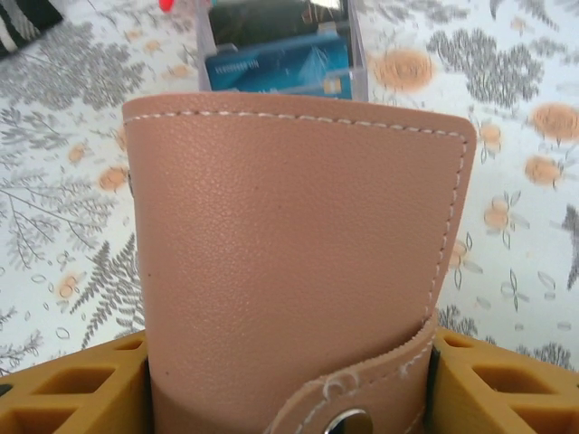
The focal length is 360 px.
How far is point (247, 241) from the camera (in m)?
0.060
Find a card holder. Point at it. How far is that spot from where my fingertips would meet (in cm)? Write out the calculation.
Where the fingertips would meet: at (292, 346), depth: about 9.4 cm
Card holder: at (289, 243), depth: about 6.1 cm
Forward = object depth - fingertip depth = 6.1 - 9.4 = -3.3 cm
Right of the fingertips: about -0.1 cm
Down from the fingertips: about -2.9 cm
Straight-line distance = sqrt(forward^2 + right^2 + down^2) = sqrt((-3.3)^2 + (-0.1)^2 + (-2.9)^2) = 4.4 cm
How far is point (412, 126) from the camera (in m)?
0.061
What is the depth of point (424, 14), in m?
0.282
